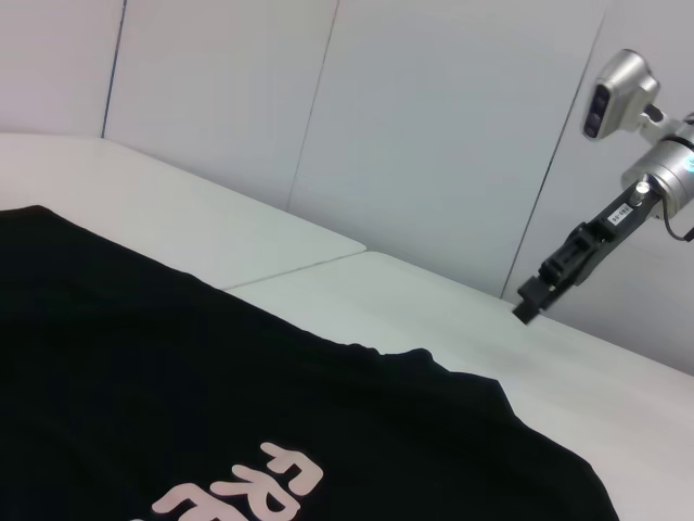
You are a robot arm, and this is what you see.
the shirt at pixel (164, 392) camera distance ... 438 mm
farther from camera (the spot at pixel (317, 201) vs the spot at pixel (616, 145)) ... the spot at pixel (317, 201)
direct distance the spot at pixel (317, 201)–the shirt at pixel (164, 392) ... 584 mm
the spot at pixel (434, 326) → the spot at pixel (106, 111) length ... 685 mm
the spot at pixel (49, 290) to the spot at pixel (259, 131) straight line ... 530 mm
